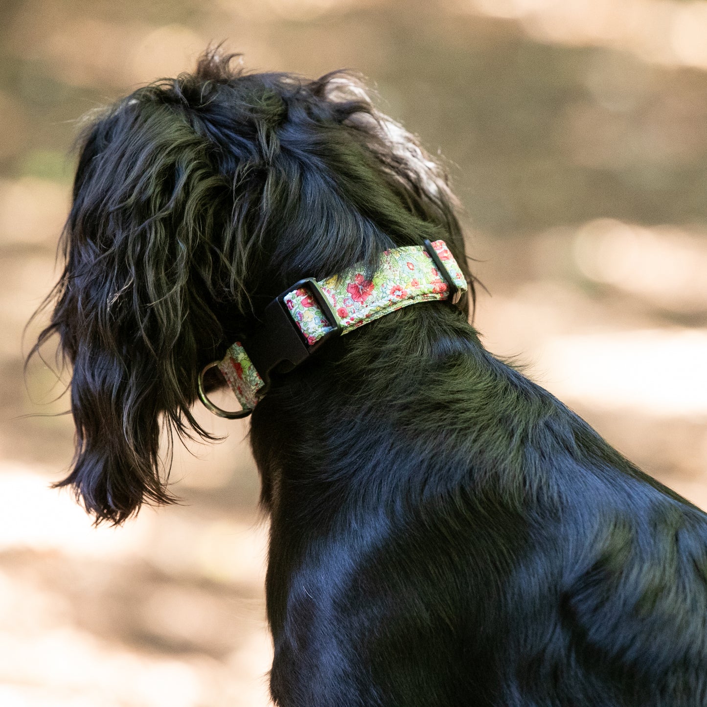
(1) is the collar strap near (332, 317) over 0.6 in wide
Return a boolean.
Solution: True
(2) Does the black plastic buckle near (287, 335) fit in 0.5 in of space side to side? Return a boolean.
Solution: False
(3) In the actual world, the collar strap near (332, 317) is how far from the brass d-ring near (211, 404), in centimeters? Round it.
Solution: 8 cm.
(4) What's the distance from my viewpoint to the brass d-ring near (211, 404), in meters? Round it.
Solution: 0.52 m.
